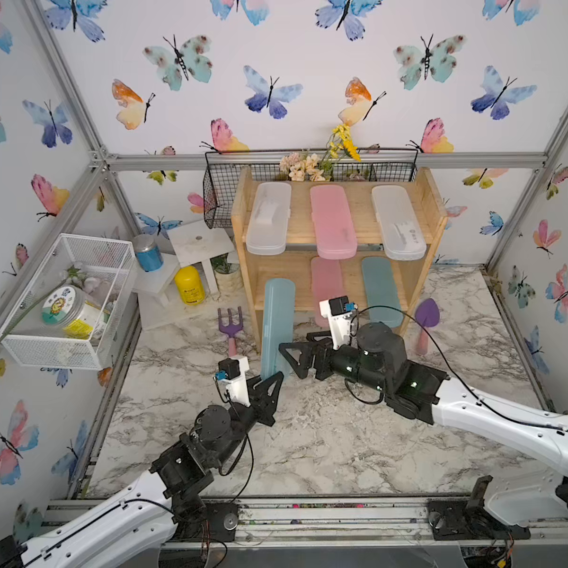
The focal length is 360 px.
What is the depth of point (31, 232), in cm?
75.8
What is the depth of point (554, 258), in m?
0.974
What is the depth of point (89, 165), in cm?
92.4
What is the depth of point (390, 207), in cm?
73.7
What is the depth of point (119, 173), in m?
0.994
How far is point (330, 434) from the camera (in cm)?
87.7
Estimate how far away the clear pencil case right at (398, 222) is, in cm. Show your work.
Edges: (378, 227), (417, 217)
Physical size ≈ 7.8 cm
Size in pixels = √((417 − 378)² + (227 − 217)²) = 40 px
Depth = focal length × physical size / size in pixels = 360 × 7.8 / 40 = 70.2 cm
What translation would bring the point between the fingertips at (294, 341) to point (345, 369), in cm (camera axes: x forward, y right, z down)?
-8.8, 9.3, 4.1
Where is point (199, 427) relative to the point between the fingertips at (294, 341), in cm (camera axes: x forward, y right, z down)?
-15.4, -14.3, 11.8
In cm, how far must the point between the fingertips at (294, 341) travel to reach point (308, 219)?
24.5
